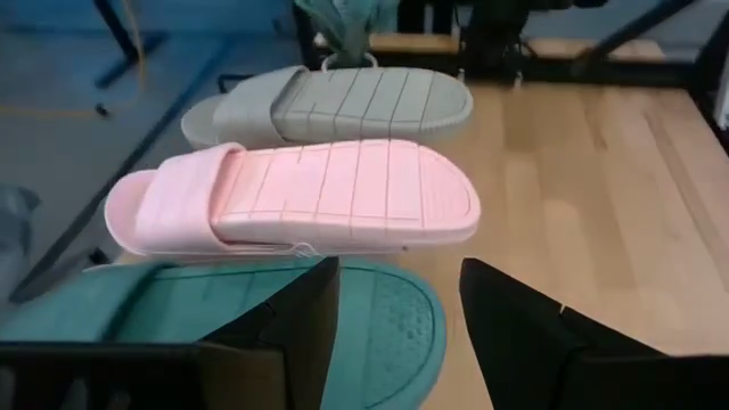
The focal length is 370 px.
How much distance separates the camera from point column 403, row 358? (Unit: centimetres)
The depth is 20.3 cm.
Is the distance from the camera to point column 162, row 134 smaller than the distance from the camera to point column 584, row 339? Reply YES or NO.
NO
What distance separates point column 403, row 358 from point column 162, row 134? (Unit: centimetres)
223.3 cm or so.
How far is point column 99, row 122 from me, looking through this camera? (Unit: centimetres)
Close to 214.8 cm.
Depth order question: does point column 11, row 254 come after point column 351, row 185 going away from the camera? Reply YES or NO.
YES
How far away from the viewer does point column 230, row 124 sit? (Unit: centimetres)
Roughly 35.8 cm from the viewpoint.
